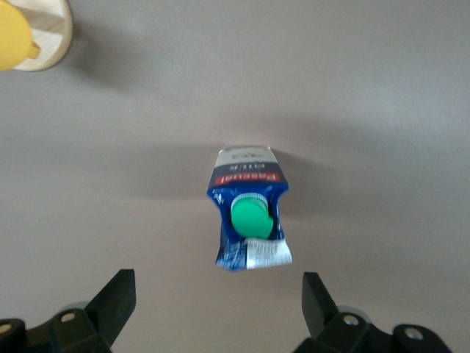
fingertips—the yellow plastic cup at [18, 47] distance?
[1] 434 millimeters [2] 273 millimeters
2
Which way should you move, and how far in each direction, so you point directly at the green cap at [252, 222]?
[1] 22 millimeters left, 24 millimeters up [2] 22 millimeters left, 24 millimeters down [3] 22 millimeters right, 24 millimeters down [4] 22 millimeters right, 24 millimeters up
4
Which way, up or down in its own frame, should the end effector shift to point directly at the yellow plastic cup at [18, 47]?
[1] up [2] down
1
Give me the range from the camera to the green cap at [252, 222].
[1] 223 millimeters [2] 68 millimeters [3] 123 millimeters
1
